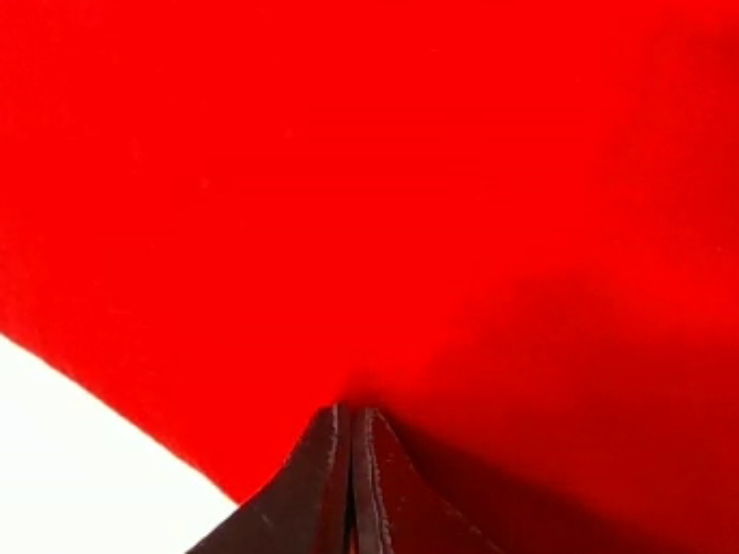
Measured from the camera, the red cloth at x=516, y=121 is 11.4 centimeters away.
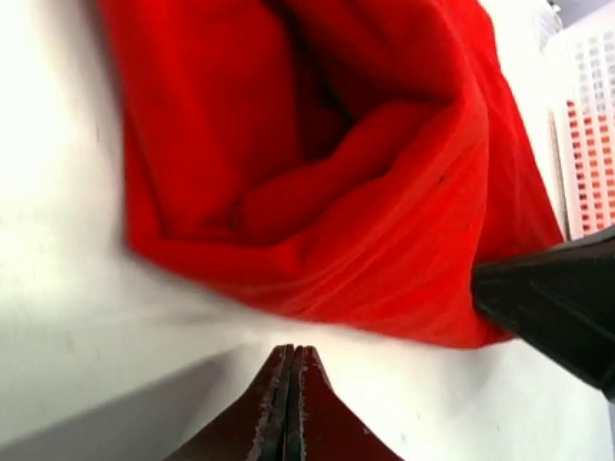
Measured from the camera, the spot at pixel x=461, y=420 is 28.4 centimeters away.
